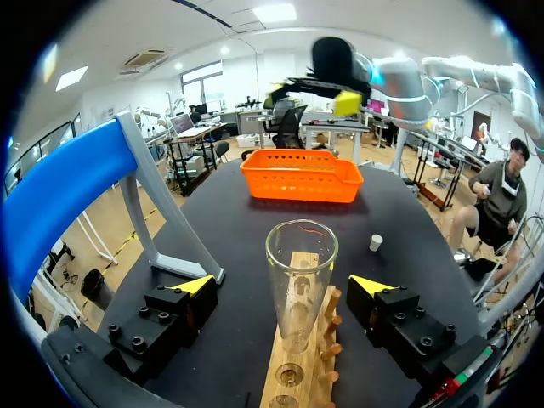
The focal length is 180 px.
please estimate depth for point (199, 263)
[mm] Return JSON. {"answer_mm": 235}
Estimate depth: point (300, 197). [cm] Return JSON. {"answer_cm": 43.8}
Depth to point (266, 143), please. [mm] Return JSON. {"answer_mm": 3395}
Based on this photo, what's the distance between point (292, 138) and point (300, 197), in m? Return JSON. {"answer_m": 1.236}
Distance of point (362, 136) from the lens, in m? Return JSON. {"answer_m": 3.834}
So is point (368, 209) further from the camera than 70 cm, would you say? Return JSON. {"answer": false}
